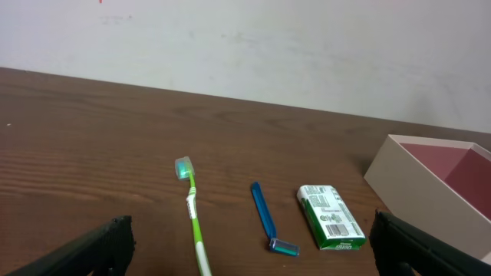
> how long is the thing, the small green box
8.7 cm
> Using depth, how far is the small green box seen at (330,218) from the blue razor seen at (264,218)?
8.0 cm
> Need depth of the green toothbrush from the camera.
28.5 cm
